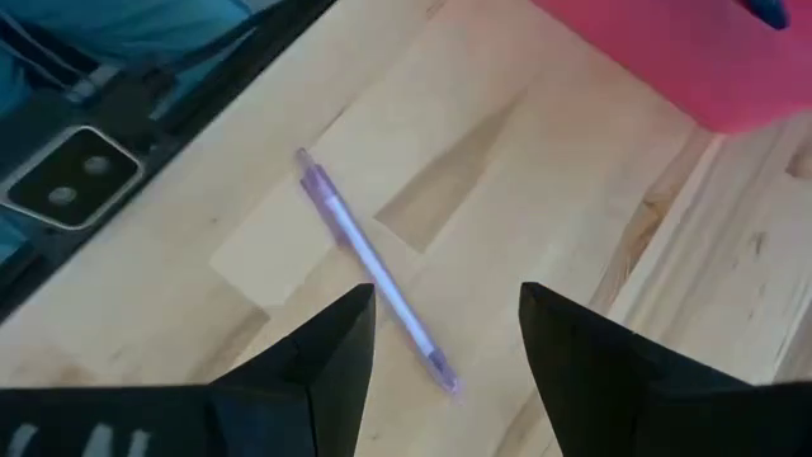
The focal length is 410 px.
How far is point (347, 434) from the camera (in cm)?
7.8
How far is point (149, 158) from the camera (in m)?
0.201
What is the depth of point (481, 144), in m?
0.230
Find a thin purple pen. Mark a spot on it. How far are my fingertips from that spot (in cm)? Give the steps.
Where the fingertips would meet: at (454, 299), depth ~ 10.9 cm
Thin purple pen: at (374, 273), depth ~ 20.5 cm
Ahead = object depth - fingertip depth = 20.5 - 10.9 = 9.6 cm
Right of the fingertips ~ -3.0 cm
Down from the fingertips ~ 0.3 cm
Distance = sqrt(ahead**2 + right**2 + down**2) = sqrt(9.6**2 + (-3.0)**2 + 0.3**2) = 10.1 cm
